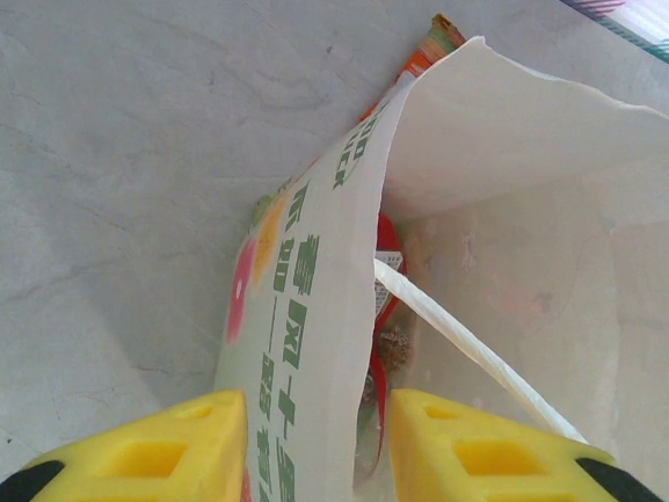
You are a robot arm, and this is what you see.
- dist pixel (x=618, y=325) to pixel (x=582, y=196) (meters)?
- That's roughly 0.056 meters.
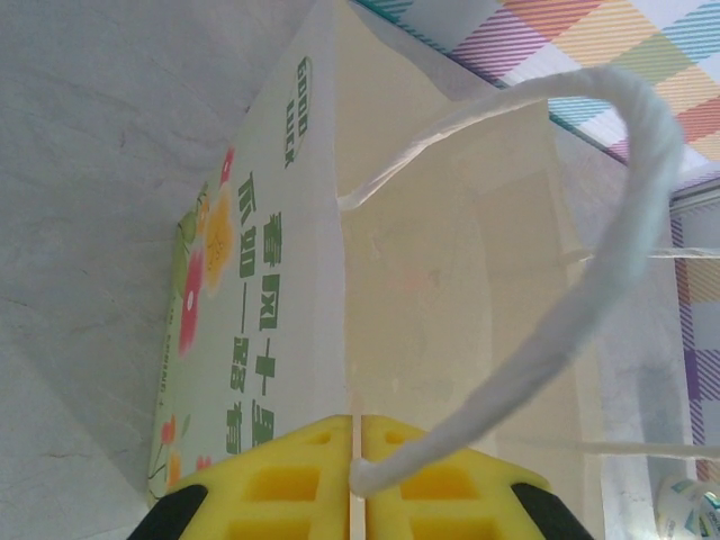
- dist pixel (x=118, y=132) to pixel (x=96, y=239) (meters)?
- That's roughly 0.089 meters.
